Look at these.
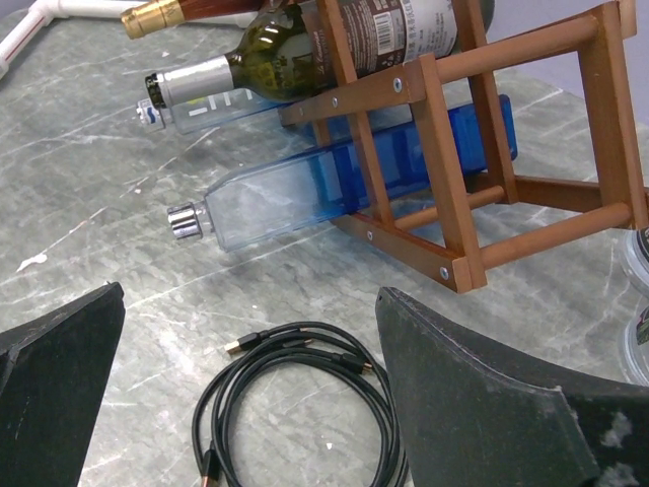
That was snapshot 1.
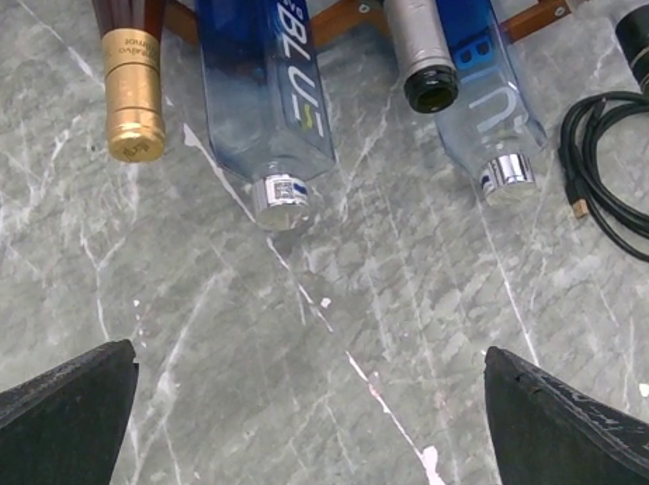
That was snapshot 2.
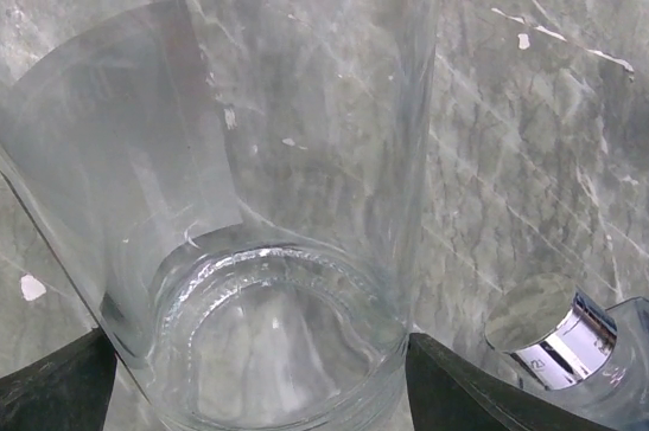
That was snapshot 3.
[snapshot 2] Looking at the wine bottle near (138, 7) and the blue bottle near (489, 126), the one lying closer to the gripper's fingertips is the wine bottle.
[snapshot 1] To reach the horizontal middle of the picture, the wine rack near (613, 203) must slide left.
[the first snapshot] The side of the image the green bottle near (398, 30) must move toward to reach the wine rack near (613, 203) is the right.
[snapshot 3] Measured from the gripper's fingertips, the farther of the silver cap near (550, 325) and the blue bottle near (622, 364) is the blue bottle.
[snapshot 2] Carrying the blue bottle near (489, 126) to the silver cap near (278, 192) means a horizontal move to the left in the frame.
